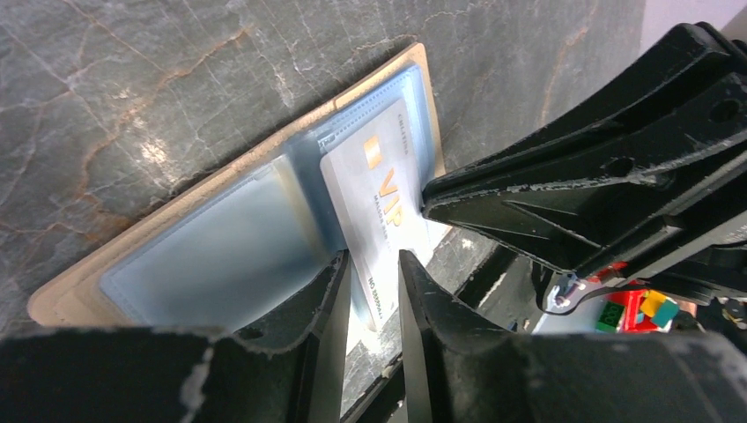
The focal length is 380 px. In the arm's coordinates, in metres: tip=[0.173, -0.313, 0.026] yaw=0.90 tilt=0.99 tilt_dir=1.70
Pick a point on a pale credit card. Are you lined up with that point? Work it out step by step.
Pale credit card: pixel (369, 166)
Going straight down, the gripper lands at: (342, 249)
Error right in the picture ≈ 0.007 m
Error up in the picture ≈ 0.035 m
Picture right, in the arm's axes = (cos(yaw), sin(yaw)) = (cos(0.90), sin(0.90)) = (0.622, 0.783)
Picture up, in the arm's axes = (-sin(yaw), cos(yaw)) = (-0.783, 0.622)
Move = error right × picture right + error up × picture up = 0.007 × (0.622, 0.783) + 0.035 × (-0.783, 0.622) = (-0.023, 0.027) m
Goal = tip + move = (0.173, -0.313) + (-0.023, 0.027) = (0.150, -0.286) m
Distance to move = √((-0.023)² + 0.027²) = 0.035 m
Lined up (within 0.02 m)? 0.035 ≥ 0.02, so no
